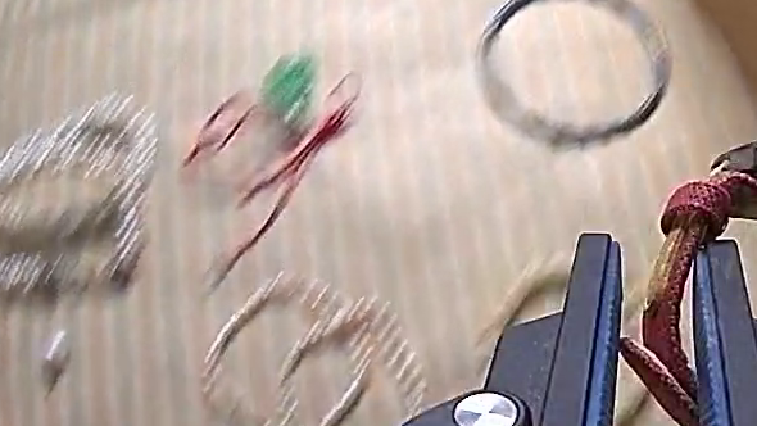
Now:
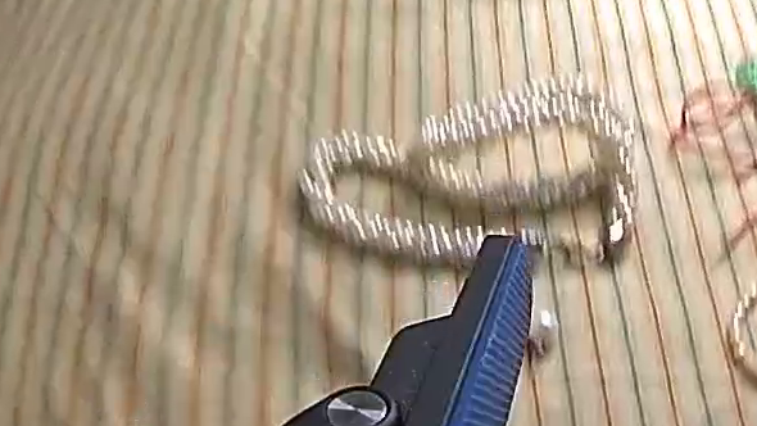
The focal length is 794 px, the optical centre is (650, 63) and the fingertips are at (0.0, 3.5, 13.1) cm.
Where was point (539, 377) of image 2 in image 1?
[53, 398]
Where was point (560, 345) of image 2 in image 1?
[70, 368]
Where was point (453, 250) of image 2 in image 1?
[3, 278]
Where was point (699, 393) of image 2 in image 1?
[177, 414]
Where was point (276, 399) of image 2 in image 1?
out of view
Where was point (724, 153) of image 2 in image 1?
[231, 172]
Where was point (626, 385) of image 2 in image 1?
[118, 406]
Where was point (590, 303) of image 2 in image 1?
[97, 328]
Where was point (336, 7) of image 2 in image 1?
out of view
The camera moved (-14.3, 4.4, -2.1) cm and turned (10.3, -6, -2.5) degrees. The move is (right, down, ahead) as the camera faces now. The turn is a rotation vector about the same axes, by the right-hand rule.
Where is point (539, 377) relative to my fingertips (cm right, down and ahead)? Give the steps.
Match in image 1: (53, 398)
Lens distortion: too large to triangulate
Estimated depth ≈ 19.9 cm
Right of the camera ≈ -3.0 cm
Down from the camera ≈ 8.4 cm
From the fingertips = (right, down, depth) − fingertips = (-3.0, 8.4, 19.9) − (0.0, 3.5, 13.1) = (-3.0, 4.9, 6.8) cm
Would the fingertips close on that exact spot? no
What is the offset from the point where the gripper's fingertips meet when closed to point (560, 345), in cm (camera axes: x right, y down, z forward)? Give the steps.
Match in image 1: (70, 368)
Lens distortion: too large to triangulate
Estimated depth ≈ 20.8 cm
Right of the camera ≈ -2.5 cm
Down from the camera ≈ 7.8 cm
From the fingertips = (right, down, depth) − fingertips = (-2.5, 7.8, 20.8) − (0.0, 3.5, 13.1) = (-2.5, 4.3, 7.7) cm
Would the fingertips close on that exact spot? no
